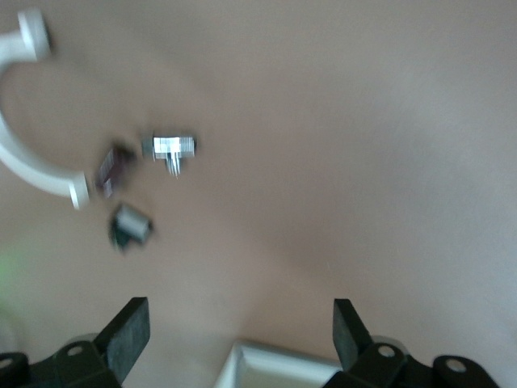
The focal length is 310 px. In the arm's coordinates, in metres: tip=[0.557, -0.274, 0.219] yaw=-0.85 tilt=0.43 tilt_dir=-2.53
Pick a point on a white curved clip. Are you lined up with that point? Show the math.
White curved clip: pixel (27, 44)
Where the gripper would land: (260, 154)
Offset right in the picture ~ -0.217 m
Offset up in the picture ~ 0.119 m
Picture right, in the arm's axes = (cos(yaw), sin(yaw)) = (cos(-0.85), sin(-0.85)) = (0.660, -0.751)
Picture up, in the arm's axes = (-sin(yaw), cos(yaw)) = (0.751, 0.660)
Move = offset right * picture right + offset up * picture up = -0.217 * (0.660, -0.751) + 0.119 * (0.751, 0.660) = (-0.054, 0.242) m
New position = tip + move = (0.557, -0.274) + (-0.054, 0.242) = (0.503, -0.032) m
Length of the move = sqrt((-0.054)**2 + 0.242**2) = 0.248 m
Lined up (within 0.02 m)? 0.248 >= 0.02, so no
